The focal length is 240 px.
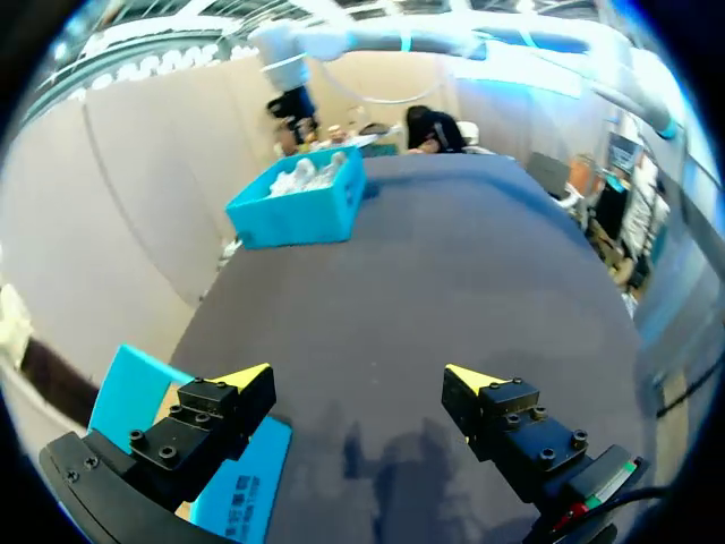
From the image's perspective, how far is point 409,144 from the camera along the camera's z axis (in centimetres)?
147.5

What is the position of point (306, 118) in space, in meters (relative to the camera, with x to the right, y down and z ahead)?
(-0.138, -0.410, 0.507)

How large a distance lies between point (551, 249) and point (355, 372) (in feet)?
1.618

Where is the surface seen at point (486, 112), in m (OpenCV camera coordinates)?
(1.135, -1.481, 1.547)

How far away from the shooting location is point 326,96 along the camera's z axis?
6.571 ft

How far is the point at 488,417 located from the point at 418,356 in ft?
0.891

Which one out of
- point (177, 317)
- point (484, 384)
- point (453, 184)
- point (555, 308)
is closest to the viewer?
point (484, 384)

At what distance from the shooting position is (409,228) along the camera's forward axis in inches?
21.57

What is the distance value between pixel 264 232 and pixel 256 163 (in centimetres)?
221.2

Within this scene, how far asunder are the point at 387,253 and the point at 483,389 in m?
0.433

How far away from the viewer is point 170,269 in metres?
1.237

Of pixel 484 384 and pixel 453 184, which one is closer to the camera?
pixel 484 384

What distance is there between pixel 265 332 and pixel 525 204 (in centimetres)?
74.0

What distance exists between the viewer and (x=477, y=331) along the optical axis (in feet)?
1.083

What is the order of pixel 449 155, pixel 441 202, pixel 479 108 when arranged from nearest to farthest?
pixel 441 202 < pixel 449 155 < pixel 479 108

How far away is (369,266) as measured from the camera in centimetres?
47.6

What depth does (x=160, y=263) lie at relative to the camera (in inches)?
45.13

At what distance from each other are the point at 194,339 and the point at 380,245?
461 millimetres

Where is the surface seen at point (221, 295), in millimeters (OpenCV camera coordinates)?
(-327, 41, 498)

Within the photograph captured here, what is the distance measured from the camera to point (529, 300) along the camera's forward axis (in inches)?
13.53

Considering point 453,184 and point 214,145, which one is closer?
point 453,184

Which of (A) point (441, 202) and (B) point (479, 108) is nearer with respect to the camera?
(A) point (441, 202)

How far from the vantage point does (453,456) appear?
213 millimetres
